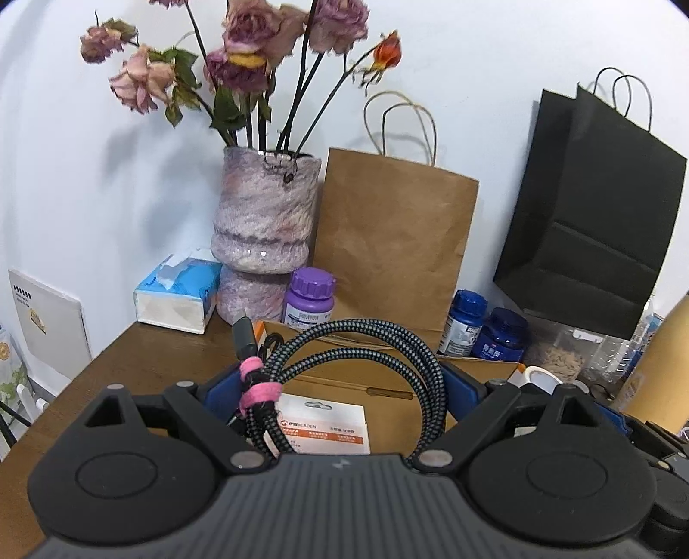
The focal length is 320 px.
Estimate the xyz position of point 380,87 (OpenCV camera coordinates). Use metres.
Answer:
(0.054, -0.282, 0.389)

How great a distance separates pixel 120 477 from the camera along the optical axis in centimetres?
4.3

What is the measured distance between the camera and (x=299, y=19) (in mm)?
211

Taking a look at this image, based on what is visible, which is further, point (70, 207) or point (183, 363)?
point (70, 207)

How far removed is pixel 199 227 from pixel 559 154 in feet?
1.82

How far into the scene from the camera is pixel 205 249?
47.2cm

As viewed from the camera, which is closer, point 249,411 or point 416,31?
point 249,411

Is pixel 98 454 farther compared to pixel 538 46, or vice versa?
pixel 538 46

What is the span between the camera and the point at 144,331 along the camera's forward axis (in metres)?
0.37

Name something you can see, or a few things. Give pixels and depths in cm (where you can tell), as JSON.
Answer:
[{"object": "pink strap", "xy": [259, 387], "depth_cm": 11.5}, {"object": "coiled black-and-grey braided cable", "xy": [388, 344]}]

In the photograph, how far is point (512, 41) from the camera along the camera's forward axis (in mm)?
329

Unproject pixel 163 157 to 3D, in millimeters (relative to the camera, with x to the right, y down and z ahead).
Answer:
(-304, -220, 454)

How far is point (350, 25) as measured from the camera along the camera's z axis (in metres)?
0.21

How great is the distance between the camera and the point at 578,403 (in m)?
0.07

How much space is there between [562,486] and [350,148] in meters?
0.46

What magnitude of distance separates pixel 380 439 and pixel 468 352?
234mm

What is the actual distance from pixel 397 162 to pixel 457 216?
0.10m

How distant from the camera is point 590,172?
0.31m
